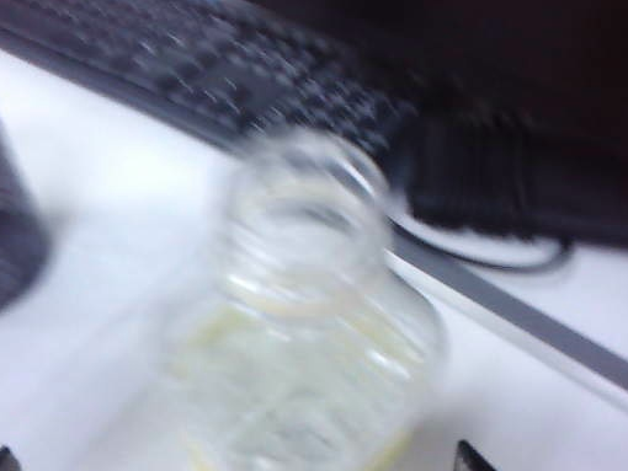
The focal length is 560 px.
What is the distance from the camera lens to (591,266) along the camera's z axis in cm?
29.1

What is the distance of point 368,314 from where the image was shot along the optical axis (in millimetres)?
279

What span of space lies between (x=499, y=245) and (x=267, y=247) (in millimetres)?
123

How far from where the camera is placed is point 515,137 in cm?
30.7

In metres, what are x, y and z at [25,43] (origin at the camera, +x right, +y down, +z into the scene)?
(-0.220, -0.146, 0.420)

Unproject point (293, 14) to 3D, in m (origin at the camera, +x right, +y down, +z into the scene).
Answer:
(-0.012, -0.127, 0.321)

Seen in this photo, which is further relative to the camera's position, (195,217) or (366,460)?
(195,217)

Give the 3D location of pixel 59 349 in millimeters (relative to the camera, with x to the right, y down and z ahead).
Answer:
(-121, 54, 263)

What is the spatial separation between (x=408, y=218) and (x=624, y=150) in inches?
4.24

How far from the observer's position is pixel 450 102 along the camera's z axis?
1.160 feet

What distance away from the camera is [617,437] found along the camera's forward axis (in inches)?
9.38

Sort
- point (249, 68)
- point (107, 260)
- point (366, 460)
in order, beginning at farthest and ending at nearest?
point (249, 68) > point (107, 260) > point (366, 460)

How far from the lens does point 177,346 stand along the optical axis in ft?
0.872

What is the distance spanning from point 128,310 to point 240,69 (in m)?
0.190

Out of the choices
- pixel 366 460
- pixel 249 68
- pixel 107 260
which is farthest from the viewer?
pixel 249 68

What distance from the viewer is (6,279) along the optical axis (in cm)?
26.5

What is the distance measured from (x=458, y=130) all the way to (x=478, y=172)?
0.099 ft

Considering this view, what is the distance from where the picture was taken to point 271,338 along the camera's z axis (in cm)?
26.9

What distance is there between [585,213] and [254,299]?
0.559 feet

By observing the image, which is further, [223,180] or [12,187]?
[223,180]

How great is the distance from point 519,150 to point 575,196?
0.037 metres

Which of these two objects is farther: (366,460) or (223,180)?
(223,180)

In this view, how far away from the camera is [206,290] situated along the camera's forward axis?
28.7cm
